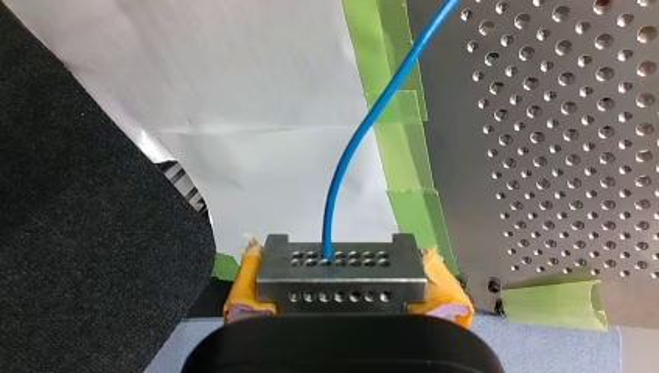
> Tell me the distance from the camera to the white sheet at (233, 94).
Maybe 410 millimetres.
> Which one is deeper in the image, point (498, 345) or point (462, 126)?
Point (498, 345) sits farther back.
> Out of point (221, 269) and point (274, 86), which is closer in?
The closer one is point (274, 86).
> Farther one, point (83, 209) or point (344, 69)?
Point (83, 209) is farther.
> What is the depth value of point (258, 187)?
483 millimetres or so.
